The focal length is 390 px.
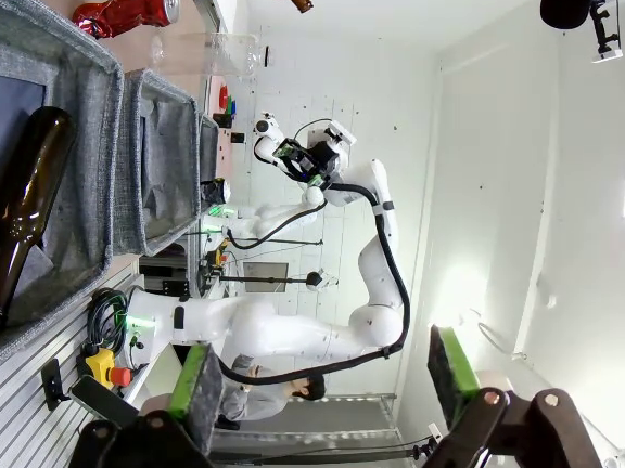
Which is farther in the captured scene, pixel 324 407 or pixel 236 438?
pixel 324 407

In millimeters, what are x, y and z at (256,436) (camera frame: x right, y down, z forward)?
(-506, 1844, 3236)

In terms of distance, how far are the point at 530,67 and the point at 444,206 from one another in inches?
60.33

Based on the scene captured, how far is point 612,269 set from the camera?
146.7 cm

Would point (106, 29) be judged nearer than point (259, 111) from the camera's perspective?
Yes

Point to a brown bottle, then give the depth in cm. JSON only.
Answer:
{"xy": [24, 212], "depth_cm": 25.5}

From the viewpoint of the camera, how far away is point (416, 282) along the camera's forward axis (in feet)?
12.56

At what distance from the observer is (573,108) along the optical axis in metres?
1.72

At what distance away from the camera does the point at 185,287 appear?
1990 millimetres

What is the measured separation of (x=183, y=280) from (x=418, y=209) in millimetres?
2446

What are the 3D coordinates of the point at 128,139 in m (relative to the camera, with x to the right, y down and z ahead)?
(-0.198, -0.103, 0.385)

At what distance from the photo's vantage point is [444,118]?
131.63 inches

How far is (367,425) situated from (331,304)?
1253mm

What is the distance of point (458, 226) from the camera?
3.06 metres

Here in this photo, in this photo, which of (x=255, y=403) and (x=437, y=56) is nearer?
(x=255, y=403)

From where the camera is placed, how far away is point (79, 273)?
0.35 meters

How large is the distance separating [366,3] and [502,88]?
1.15m

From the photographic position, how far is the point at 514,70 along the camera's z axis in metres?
2.22
